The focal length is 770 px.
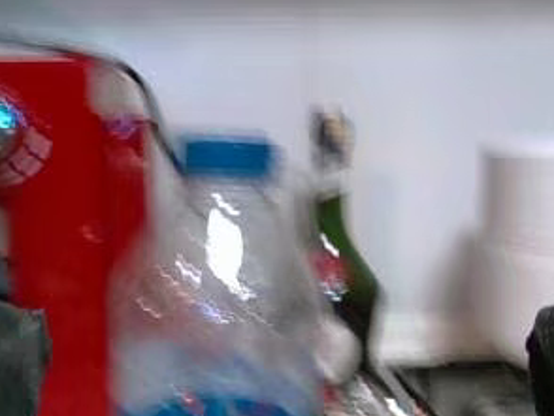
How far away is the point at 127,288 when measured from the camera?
0.708 feet

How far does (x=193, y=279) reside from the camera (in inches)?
8.04

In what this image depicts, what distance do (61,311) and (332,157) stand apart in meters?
0.284

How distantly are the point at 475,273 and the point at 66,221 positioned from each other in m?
0.364

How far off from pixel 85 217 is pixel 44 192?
3.3 centimetres

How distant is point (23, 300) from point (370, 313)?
0.945 feet

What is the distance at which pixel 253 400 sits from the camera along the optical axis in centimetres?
20.1

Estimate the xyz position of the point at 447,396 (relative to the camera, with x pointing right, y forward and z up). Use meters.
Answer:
(0.134, 0.597, -0.149)

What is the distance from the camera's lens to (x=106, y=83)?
53.5 cm

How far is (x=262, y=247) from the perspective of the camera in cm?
20.9

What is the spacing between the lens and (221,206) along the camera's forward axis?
8.25 inches

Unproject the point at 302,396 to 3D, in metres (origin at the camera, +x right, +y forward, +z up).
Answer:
(0.007, 0.210, -0.053)

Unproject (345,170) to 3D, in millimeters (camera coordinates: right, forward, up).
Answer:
(60, 687, 33)

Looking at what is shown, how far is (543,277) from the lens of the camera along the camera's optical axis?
22.63 inches

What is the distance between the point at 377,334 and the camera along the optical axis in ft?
2.344

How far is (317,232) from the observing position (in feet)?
2.155

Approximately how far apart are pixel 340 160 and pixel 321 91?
4.37 inches
